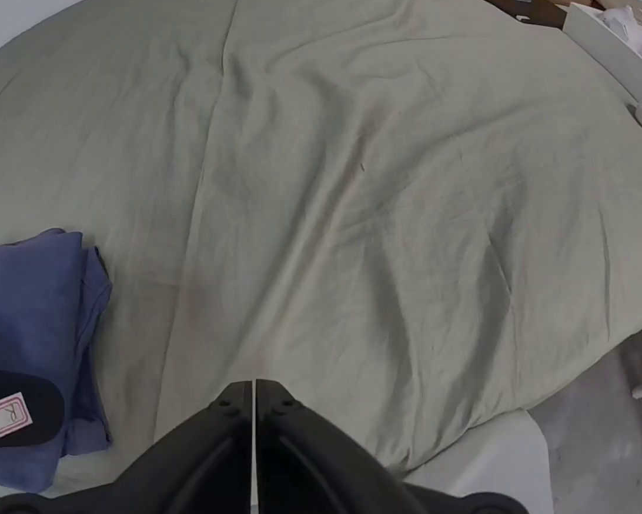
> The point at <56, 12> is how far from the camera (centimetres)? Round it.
61
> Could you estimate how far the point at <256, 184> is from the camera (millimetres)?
240
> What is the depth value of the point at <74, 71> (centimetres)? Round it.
36
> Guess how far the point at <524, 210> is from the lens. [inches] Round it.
9
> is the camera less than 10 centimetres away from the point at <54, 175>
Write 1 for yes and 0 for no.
0
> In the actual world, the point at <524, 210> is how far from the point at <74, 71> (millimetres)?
594
